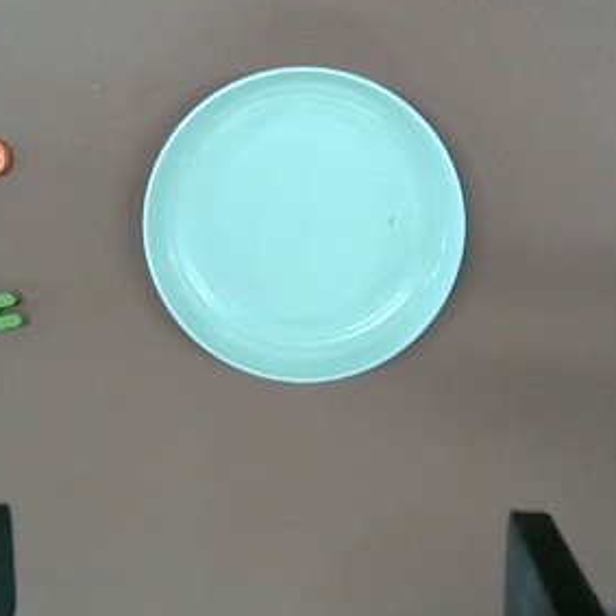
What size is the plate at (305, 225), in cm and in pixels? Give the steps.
Real span ≈ 19.8 cm
Edges: (144, 225), (464, 225)
Apparent span = 464 − 144 = 320 px
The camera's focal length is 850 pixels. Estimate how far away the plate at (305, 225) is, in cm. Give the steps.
Depth = focal length × real span / apparent span = 850 × 19.8 / 320 = 52.6 cm
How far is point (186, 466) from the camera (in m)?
0.58
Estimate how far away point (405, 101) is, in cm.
53.1
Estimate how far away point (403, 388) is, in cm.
56.8
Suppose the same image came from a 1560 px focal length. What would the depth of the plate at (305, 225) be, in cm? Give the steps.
Depth = focal length × real span / apparent span = 1560 × 19.8 / 320 = 96.5 cm
